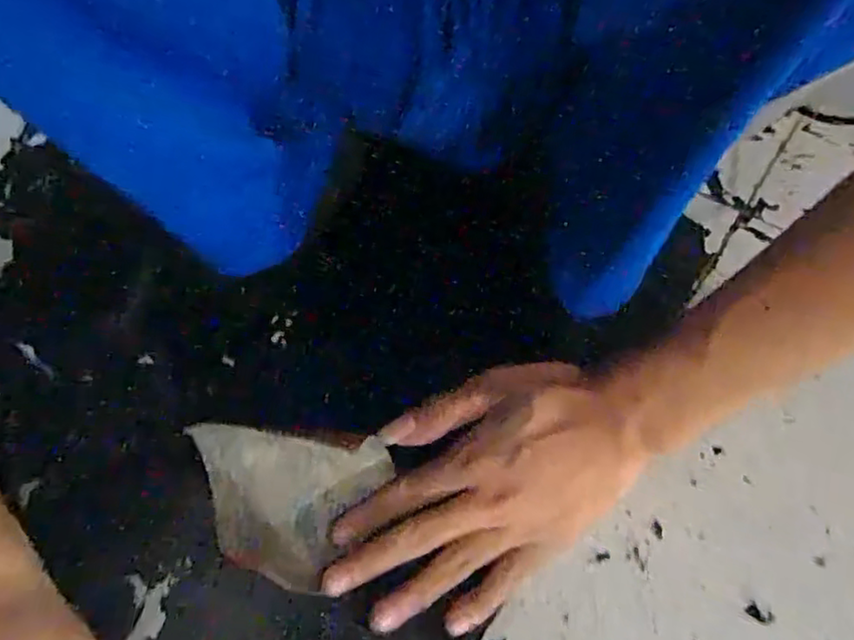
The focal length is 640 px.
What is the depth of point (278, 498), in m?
0.332
